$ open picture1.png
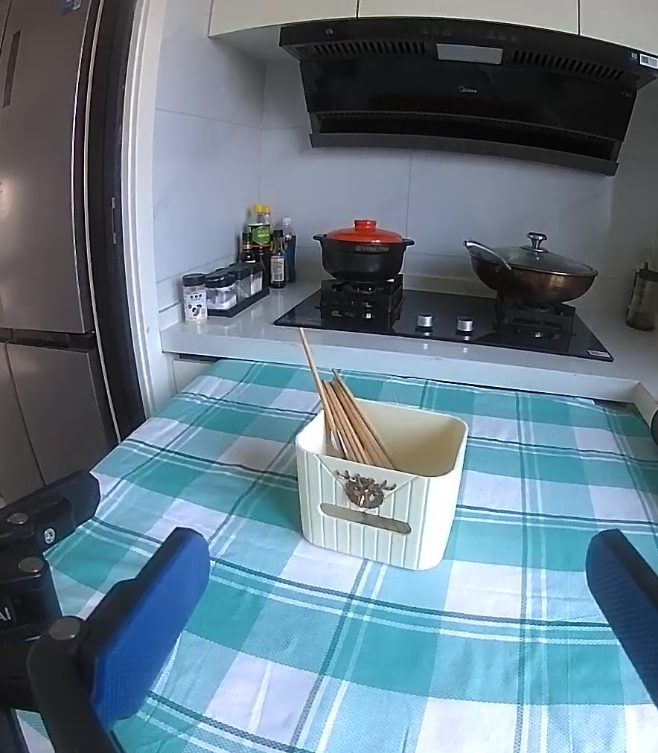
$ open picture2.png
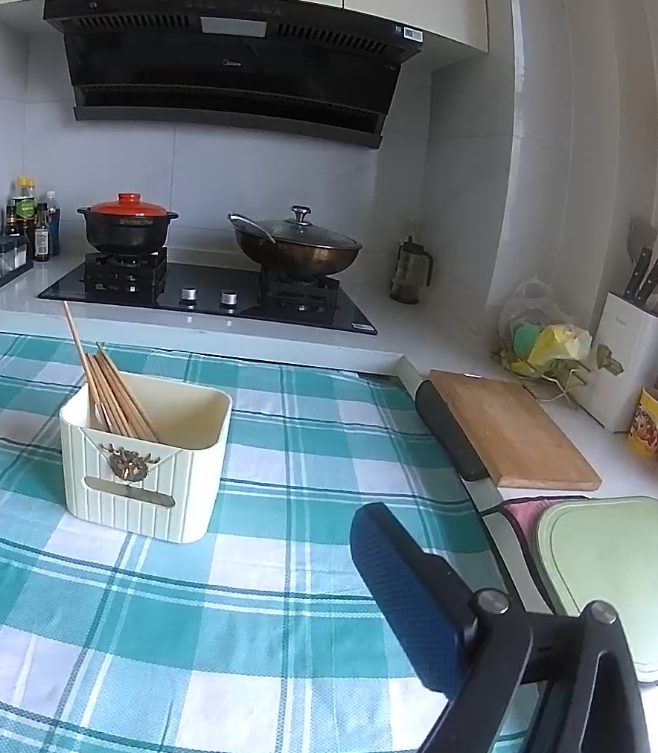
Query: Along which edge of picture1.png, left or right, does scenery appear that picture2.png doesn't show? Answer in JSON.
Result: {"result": "left"}
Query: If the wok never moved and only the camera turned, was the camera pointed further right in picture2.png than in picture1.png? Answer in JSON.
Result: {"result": "yes"}
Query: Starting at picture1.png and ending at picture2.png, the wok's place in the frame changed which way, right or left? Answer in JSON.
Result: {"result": "left"}
